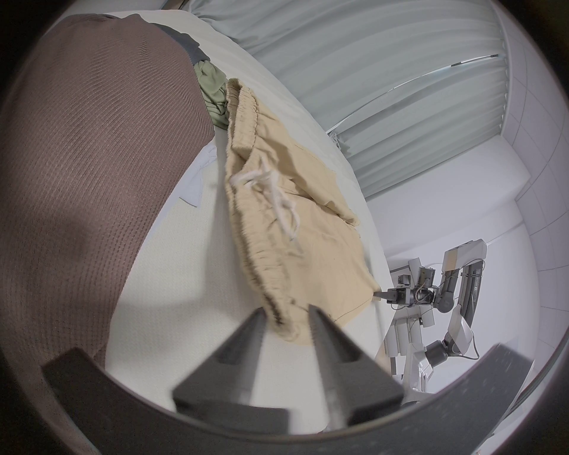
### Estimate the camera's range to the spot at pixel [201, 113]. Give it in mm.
133 millimeters

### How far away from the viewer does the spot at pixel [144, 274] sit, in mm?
78 millimeters

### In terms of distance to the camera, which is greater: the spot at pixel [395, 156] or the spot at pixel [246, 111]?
the spot at pixel [395, 156]

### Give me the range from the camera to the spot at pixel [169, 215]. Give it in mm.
105 millimeters

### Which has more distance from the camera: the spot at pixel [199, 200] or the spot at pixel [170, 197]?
the spot at pixel [199, 200]

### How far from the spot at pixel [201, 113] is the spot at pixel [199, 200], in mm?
103 millimeters

